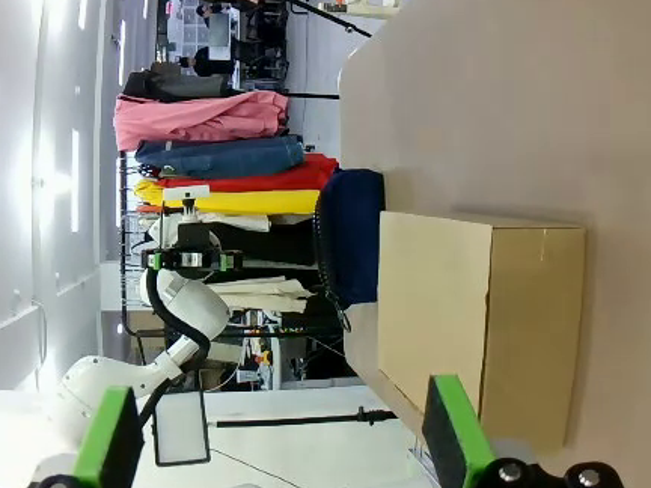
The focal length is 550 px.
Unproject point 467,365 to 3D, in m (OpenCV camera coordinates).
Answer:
(0.109, 0.092, 0.401)

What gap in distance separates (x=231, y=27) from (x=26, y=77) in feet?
11.311

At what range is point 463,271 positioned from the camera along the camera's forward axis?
0.412 meters

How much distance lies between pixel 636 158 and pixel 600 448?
208mm

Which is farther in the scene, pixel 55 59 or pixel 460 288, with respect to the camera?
pixel 55 59

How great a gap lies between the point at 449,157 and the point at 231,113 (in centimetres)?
159.8

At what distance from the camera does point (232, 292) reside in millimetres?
2080

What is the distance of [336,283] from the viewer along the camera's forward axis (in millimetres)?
831

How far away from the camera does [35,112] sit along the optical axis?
3.887 m

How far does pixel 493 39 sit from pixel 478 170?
0.135 meters

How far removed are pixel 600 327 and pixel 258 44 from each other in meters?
6.906

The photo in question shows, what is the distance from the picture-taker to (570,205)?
0.400 m

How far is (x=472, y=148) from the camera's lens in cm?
55.8

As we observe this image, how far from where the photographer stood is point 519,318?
379 mm

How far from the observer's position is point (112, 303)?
20.525 ft

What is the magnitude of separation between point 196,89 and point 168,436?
1.437m

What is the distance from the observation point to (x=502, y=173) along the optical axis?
50.1 cm

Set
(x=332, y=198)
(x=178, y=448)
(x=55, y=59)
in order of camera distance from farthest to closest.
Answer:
(x=55, y=59), (x=178, y=448), (x=332, y=198)

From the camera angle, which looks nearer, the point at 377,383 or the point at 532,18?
the point at 532,18

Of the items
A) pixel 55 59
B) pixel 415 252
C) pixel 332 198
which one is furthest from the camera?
pixel 55 59

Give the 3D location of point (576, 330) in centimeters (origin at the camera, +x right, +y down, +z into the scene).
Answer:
(19.6, 6.7, 39.1)

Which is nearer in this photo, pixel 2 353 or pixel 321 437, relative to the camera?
pixel 321 437

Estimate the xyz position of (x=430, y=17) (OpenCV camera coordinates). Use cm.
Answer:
(13.5, -28.1, 63.4)
